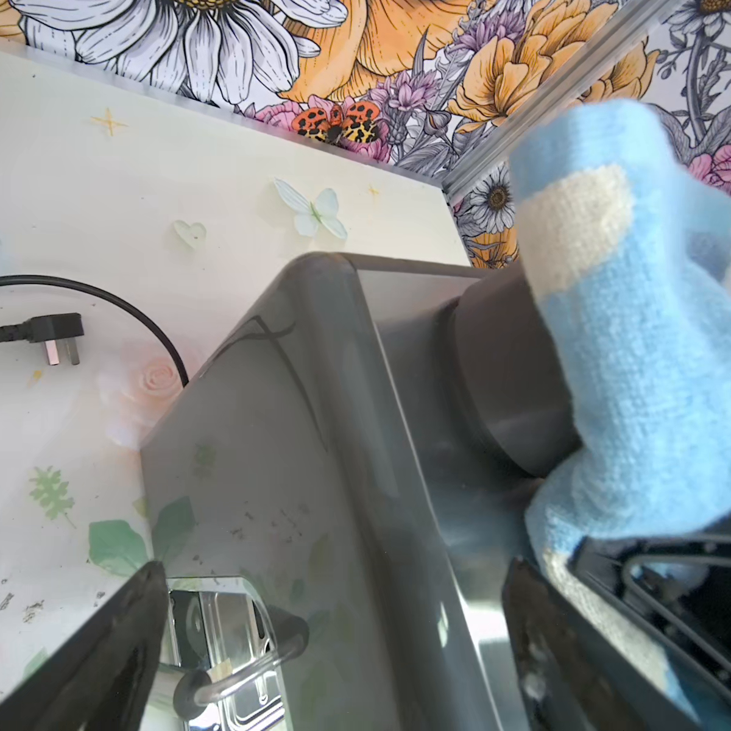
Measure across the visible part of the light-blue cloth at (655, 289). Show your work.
Actual span ≈ 9.3 cm
Edge pixels: (647, 107), (666, 535)
Span in the image = √((666 - 647)² + (535 - 107)²) = 428 px
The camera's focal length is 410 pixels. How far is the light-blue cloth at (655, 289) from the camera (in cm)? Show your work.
Depth = focal length · actual span / span in the image = 410 · 9.3 / 428 = 8.9 cm
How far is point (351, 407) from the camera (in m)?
0.128
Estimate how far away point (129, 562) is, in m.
0.301
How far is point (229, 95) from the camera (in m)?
0.552
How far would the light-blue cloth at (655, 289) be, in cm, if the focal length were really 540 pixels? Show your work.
Depth = focal length · actual span / span in the image = 540 · 9.3 / 428 = 11.7 cm
